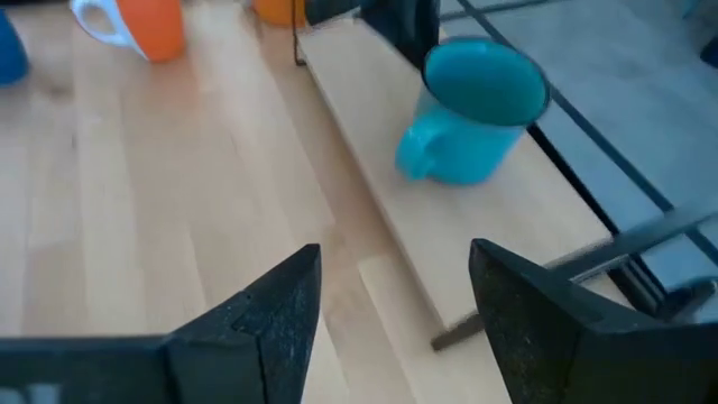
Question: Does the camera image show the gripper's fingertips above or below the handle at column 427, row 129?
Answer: Below.

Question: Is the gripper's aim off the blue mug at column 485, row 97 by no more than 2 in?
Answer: No.

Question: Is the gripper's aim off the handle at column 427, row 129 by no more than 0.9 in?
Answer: No.

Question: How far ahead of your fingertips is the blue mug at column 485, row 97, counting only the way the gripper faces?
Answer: 27.3 cm.

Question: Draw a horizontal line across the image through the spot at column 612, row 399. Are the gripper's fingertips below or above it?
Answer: Above.

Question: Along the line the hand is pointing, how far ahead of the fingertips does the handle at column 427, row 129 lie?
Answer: 21.6 cm.

